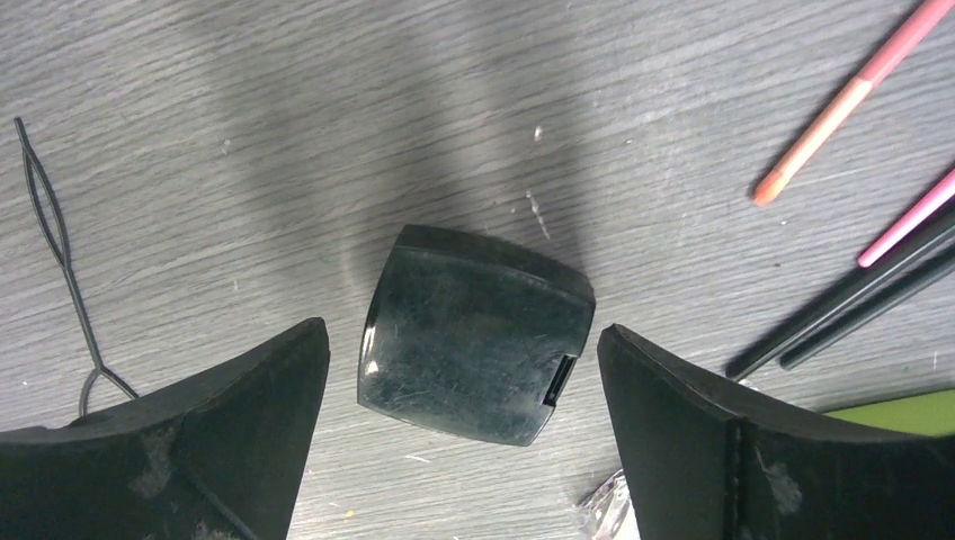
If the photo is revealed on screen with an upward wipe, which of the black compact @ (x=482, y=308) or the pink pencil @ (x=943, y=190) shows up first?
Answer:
the black compact
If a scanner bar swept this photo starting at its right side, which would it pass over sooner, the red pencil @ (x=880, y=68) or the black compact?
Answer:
the red pencil
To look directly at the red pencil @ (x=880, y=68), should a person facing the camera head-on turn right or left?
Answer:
left
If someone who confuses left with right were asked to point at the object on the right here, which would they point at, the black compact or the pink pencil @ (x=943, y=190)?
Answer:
the black compact
